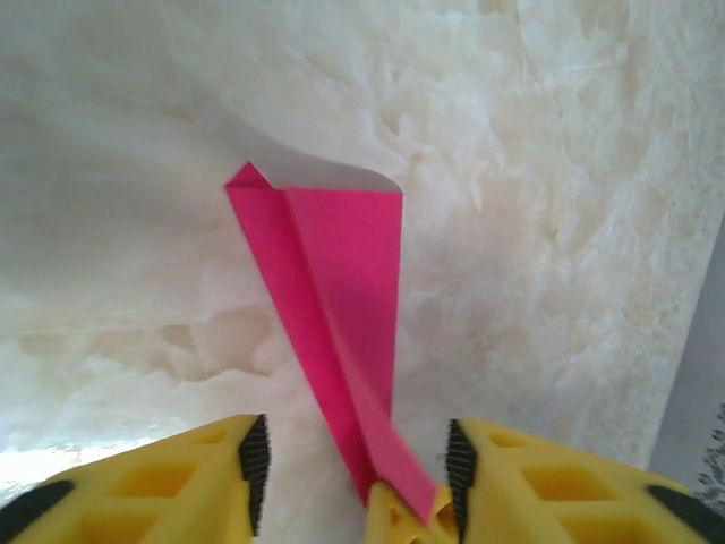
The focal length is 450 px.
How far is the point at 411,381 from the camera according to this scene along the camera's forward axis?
0.741 feet

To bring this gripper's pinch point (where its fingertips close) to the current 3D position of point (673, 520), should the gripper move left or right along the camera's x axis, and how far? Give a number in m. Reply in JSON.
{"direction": "right", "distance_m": 0.040}

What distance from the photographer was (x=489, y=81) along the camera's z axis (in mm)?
216

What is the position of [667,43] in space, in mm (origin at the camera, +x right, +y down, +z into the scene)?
(236, -175, 332)

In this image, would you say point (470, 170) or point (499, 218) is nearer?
point (470, 170)

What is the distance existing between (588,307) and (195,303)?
0.302 metres

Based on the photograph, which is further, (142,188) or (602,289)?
(602,289)

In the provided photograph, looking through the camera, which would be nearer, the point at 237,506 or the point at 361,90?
the point at 237,506

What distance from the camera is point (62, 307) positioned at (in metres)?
0.124

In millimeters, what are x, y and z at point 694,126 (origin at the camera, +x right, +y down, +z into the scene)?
(313, -138, 406)

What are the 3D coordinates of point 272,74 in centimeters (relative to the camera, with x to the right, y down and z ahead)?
(-2.7, -6.7, 14.8)

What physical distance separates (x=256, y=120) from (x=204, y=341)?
77 mm

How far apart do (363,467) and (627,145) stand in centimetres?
29.5

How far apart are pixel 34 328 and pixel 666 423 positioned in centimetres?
72.8

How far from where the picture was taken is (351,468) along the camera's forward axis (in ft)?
0.674

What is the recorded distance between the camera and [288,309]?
0.170 metres

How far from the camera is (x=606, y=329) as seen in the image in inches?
14.68

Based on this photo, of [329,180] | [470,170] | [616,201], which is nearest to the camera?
[329,180]

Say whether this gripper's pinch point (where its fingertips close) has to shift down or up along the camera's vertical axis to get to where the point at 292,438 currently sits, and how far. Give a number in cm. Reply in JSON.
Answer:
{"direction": "down", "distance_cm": 3.3}

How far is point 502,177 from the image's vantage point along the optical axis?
9.38 inches

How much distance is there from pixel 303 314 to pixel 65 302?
0.263ft

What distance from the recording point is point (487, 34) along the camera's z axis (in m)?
0.208

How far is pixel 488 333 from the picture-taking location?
0.261 metres

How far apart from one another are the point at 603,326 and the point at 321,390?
11.24 inches

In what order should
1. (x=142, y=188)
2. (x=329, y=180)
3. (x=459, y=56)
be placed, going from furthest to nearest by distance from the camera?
(x=459, y=56), (x=329, y=180), (x=142, y=188)

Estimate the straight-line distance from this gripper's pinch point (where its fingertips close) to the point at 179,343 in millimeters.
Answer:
80

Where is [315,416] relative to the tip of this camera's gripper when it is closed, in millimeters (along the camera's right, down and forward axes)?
(-18, 26, 97)
